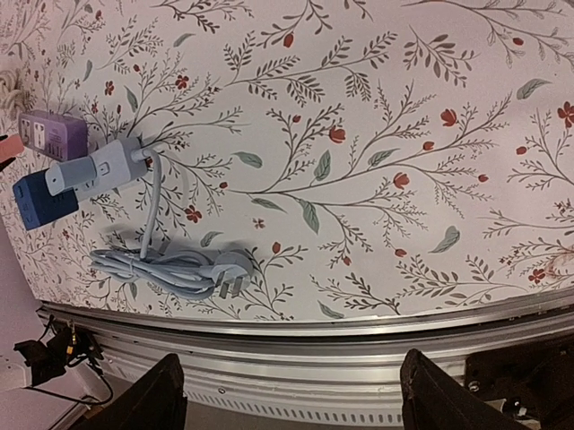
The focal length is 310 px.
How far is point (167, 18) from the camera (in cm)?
22.5
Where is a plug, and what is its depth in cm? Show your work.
Location: (231, 268)
Edge pixels: (222, 253), (241, 290)
Size in the image = √((241 − 222)² + (290 − 253)²) = 42 px
Actual size ≈ 3.6 cm
Distance = focal length × actual size / size in the image = 310 × 3.6 / 42 = 26.6 cm
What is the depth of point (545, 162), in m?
0.164
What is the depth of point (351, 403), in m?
0.297
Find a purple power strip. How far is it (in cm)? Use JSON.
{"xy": [58, 136], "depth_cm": 28.2}
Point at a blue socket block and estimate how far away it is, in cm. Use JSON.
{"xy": [40, 208], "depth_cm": 25.8}
